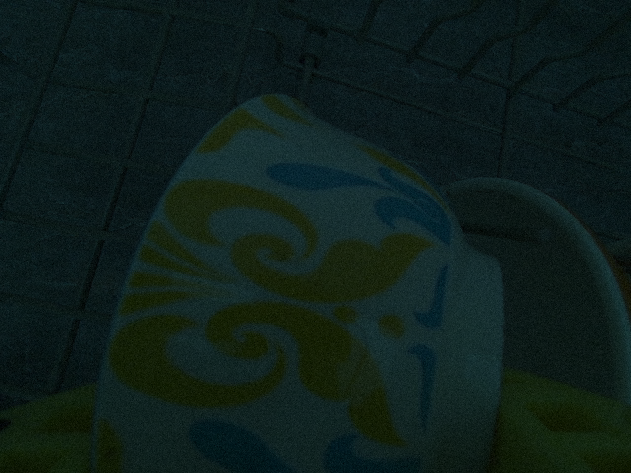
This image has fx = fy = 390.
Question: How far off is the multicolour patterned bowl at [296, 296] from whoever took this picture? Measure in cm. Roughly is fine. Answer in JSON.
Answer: {"result_cm": 6}

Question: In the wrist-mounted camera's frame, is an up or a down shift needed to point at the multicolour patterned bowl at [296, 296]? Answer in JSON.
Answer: {"result": "up"}

